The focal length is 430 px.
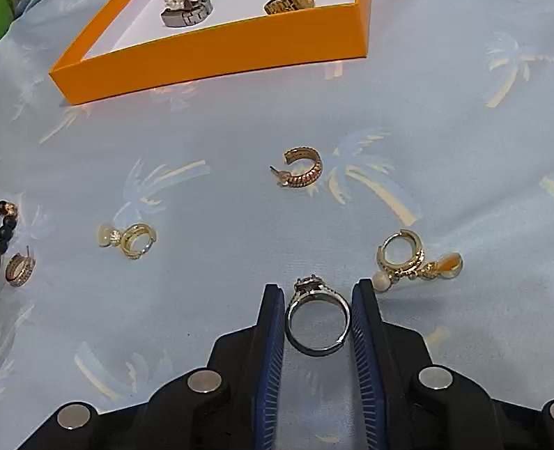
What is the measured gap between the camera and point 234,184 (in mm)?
177

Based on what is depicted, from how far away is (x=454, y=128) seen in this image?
15.8 centimetres

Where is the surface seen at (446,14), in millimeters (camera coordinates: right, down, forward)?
(91, -114, 203)

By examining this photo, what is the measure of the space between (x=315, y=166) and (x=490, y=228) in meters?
0.071

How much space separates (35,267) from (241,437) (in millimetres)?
162

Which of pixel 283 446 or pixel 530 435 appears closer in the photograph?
pixel 530 435

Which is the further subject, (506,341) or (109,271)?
(109,271)

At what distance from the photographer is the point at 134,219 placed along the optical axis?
7.24 inches

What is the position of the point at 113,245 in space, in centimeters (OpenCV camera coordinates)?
(-7.1, 1.0, 17.8)

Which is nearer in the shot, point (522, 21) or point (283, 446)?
point (283, 446)

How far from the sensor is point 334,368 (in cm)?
12.1

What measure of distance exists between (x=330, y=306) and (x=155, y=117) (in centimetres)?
15.1

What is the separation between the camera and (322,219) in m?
0.153

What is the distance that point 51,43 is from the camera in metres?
0.365

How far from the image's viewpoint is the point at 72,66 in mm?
241

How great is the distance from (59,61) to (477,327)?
0.290 metres

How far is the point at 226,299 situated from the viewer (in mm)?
146

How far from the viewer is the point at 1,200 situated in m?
0.229

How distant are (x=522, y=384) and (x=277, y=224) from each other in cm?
10.0

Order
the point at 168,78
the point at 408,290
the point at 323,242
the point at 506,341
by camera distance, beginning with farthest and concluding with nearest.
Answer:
the point at 168,78
the point at 323,242
the point at 408,290
the point at 506,341

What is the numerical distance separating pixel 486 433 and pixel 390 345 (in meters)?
0.033

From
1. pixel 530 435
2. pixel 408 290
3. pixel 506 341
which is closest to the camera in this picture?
pixel 530 435

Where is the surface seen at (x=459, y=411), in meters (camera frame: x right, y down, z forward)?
(0.031, 0.034, 0.066)
